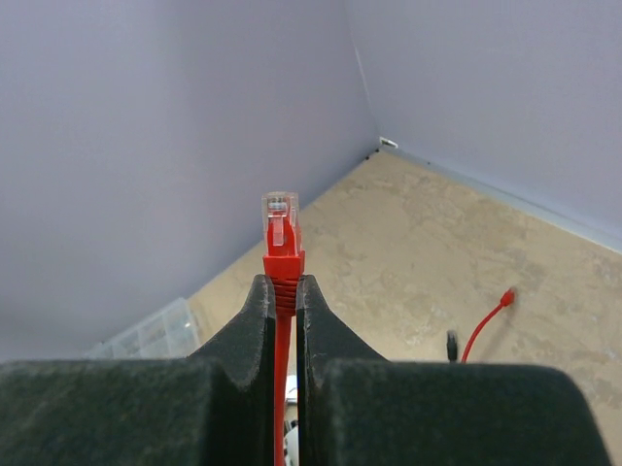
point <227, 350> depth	8.1 centimetres
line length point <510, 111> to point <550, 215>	17.5 centimetres
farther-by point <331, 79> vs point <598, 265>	25.4 centimetres
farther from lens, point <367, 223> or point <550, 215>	point <367, 223>
